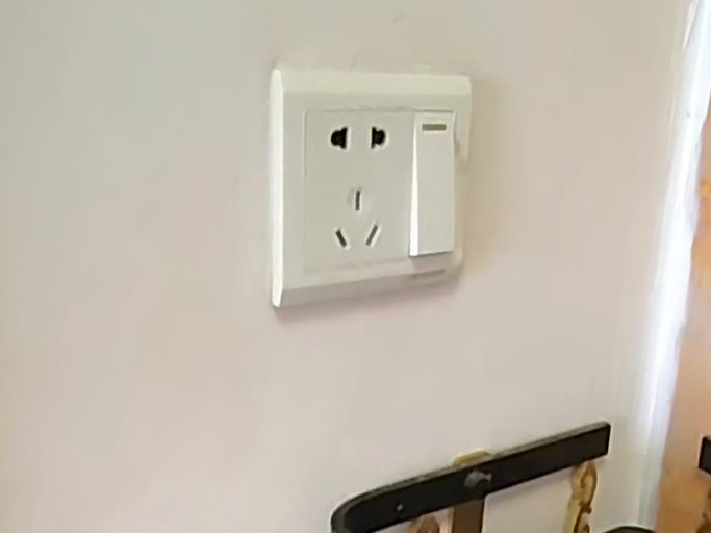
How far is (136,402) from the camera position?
28.9 centimetres

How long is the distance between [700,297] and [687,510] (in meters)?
0.119

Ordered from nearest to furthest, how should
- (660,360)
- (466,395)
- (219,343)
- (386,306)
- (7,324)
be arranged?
(7,324)
(219,343)
(386,306)
(466,395)
(660,360)

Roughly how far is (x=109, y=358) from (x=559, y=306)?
0.215m

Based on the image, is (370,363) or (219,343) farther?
(370,363)

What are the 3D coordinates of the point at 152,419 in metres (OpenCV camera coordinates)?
(-0.073, 0.055, 0.293)

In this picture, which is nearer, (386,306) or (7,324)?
(7,324)

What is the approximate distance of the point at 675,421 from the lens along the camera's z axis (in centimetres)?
43.7

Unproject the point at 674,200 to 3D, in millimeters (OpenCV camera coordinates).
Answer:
(169, -35, 420)

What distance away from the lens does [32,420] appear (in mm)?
269

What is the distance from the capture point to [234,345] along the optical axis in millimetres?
306

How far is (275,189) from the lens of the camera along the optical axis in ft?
0.962

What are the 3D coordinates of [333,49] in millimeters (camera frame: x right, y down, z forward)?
(-8, -81, 299)

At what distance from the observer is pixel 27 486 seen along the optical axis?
271mm

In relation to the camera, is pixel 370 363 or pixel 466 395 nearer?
pixel 370 363

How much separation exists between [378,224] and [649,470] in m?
0.253

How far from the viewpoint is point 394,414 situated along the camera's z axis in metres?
0.347

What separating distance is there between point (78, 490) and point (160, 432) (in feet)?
0.109

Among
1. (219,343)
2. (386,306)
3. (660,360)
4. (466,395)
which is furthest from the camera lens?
(660,360)

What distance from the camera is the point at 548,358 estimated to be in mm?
394

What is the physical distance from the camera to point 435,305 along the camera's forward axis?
34.9cm

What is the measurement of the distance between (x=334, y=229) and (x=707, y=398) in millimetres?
238
